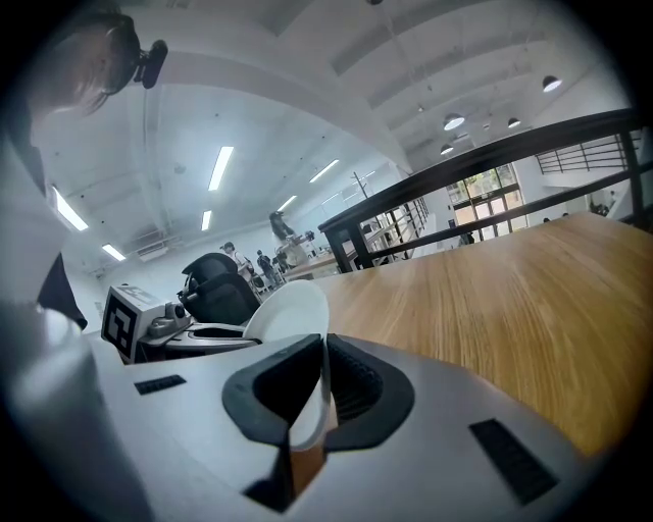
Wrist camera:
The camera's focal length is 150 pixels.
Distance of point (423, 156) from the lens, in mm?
5257
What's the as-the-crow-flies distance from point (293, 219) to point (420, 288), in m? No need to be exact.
7.39
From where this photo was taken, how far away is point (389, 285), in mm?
396
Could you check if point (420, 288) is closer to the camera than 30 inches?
Yes.
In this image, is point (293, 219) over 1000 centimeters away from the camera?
No.
